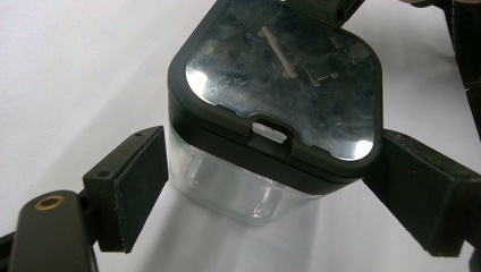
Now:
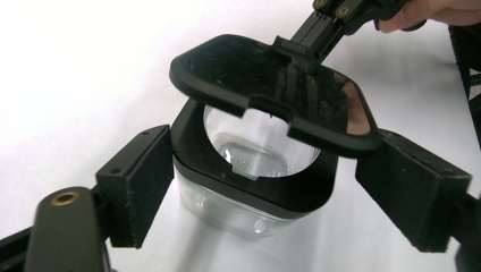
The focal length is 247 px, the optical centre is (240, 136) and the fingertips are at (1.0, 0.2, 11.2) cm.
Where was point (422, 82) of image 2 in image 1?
[423, 73]
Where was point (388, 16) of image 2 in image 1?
out of view
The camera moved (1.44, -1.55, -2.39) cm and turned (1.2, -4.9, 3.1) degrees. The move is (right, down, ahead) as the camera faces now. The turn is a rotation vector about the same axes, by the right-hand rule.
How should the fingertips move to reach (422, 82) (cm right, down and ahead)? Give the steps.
In image 1: (423, 73)
Lens distortion: small
Corrected for the turn = (423, 73) rotated by (-1.2, 4.9, -3.1) degrees = (453, 63)
Shift in x = 453 - 422 = 31 px
Pixels from centre = 453 - 240 = 213 px
Depth = (focal length * move right - pixels from centre * move ahead) / shift = (247 * 1.44 - 213 * (-2.39)) / 31 = (355.68 - (-509.07)) / 31 = 864.75 / 31 = 27.9 cm
Right of the camera ≈ 20.8 cm
Down from the camera ≈ -6.2 cm
Offset = (right, down, depth) - fingertips = (20.8, -6.2, 27.9) - (1.0, 0.2, 11.2) = (19.8, -6.4, 16.7) cm
Would closing now pinch that exact spot? no
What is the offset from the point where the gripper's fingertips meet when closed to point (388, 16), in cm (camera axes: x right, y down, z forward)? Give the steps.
In image 1: out of view, so can't triangulate
Depth ≈ 16.6 cm
Right of the camera ≈ 10.1 cm
Down from the camera ≈ -8.2 cm
Offset = (right, down, depth) - fingertips = (10.1, -8.2, 16.6) - (1.0, 0.2, 11.2) = (9.1, -8.4, 5.4) cm
Would closing now pinch that exact spot? no
